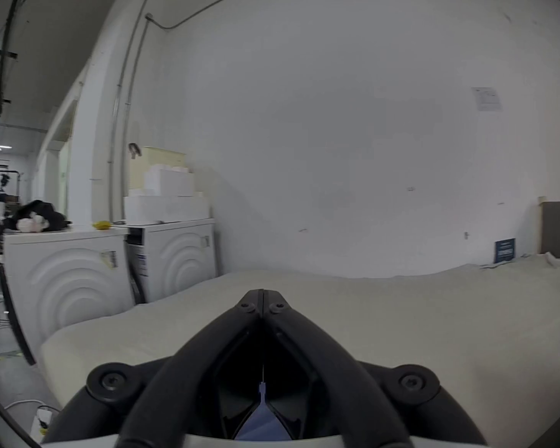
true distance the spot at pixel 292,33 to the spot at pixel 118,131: 167 cm.
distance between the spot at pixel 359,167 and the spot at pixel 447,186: 53 cm.
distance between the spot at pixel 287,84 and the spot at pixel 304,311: 133 cm.
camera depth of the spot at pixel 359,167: 115 cm.
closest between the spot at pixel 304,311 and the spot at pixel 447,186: The spot at pixel 304,311.
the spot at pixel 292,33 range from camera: 118 cm.
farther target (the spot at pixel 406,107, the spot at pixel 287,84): The spot at pixel 287,84.
